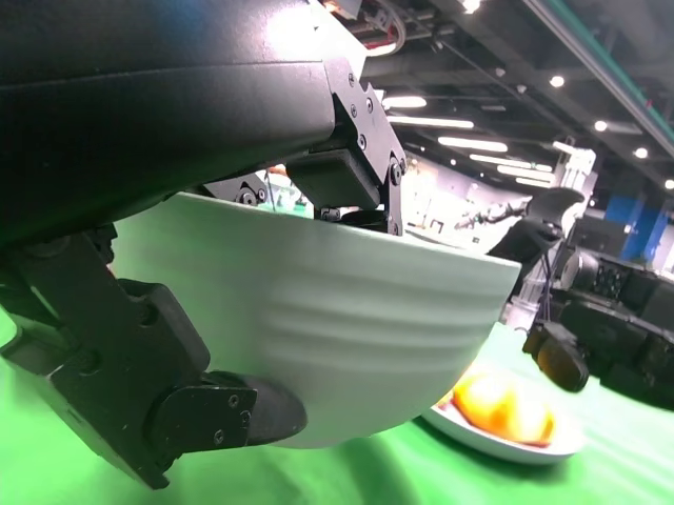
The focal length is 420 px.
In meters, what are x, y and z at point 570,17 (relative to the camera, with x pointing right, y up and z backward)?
(2.028, 2.120, -3.645)

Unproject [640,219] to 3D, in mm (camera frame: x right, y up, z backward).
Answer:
(4173, 478, -5721)

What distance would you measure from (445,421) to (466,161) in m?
6.00

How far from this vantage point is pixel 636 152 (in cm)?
550.2

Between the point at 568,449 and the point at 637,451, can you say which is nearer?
the point at 568,449

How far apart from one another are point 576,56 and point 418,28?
65.04 inches

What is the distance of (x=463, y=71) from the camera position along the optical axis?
15.890ft

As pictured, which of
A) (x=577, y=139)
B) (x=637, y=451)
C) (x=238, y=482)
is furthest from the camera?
(x=577, y=139)

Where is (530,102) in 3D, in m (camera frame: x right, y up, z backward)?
(2.329, 1.890, -5.115)

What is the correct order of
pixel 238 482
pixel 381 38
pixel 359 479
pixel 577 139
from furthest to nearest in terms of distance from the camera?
pixel 577 139 > pixel 381 38 > pixel 359 479 > pixel 238 482

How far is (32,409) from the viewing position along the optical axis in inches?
10.30

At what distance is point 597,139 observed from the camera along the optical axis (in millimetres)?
5480

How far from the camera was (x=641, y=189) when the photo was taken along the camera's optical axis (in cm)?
569.8

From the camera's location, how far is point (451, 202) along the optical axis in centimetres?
607.3

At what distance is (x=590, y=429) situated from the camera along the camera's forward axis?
18.98 inches

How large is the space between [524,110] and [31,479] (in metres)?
6.06

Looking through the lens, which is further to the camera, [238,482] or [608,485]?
[608,485]

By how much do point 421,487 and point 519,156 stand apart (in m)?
6.20

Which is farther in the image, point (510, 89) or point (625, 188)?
point (625, 188)

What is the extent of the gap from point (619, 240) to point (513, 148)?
2.96m

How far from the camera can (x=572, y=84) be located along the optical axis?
456.8 cm

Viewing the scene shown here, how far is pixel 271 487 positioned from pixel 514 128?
627.9cm

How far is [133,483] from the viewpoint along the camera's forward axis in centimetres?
23.4
